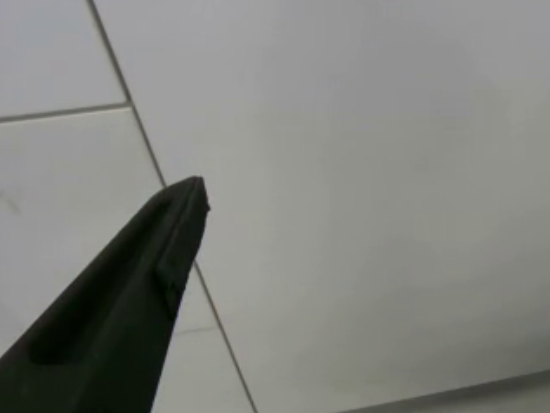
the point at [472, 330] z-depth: 18 in
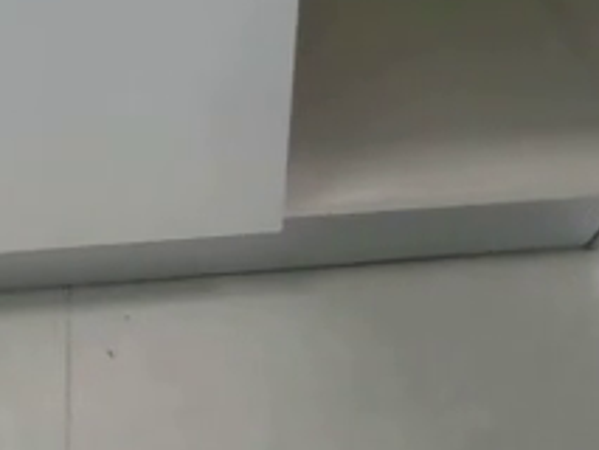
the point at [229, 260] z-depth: 36 in
